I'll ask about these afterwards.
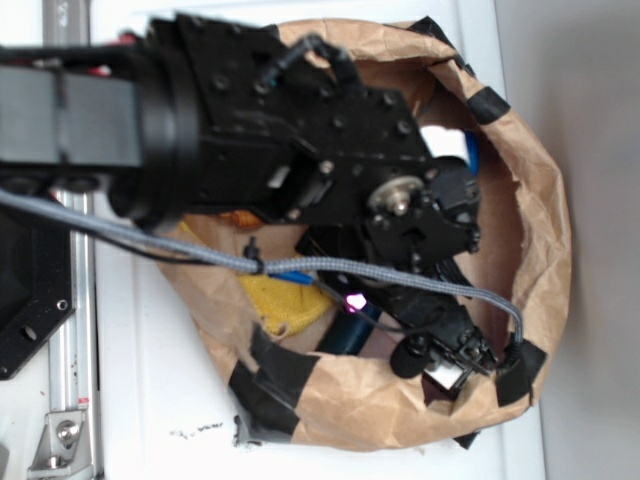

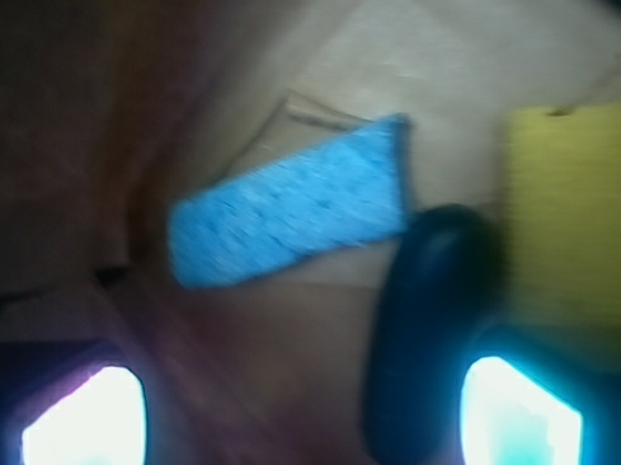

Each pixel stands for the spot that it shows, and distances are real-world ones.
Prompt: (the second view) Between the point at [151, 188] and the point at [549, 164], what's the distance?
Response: About 0.111 m apart.

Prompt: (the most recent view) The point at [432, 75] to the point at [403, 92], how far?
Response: I get 0.008 m.

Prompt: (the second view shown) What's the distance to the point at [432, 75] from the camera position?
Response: Around 0.111 m.

